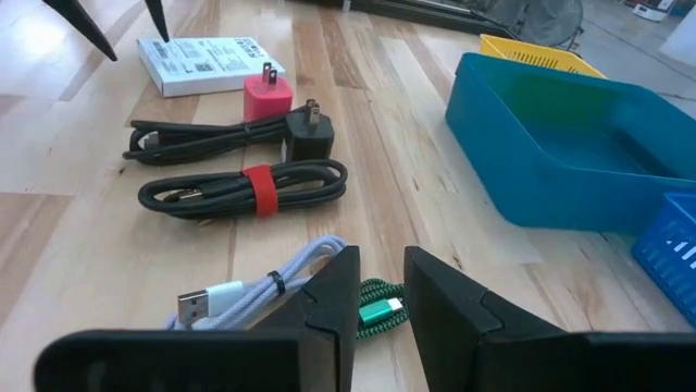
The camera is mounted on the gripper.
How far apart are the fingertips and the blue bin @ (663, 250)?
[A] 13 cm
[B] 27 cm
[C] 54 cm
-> [B]
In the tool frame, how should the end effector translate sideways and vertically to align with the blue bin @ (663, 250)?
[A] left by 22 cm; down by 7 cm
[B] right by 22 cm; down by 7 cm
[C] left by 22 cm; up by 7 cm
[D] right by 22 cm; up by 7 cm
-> [B]
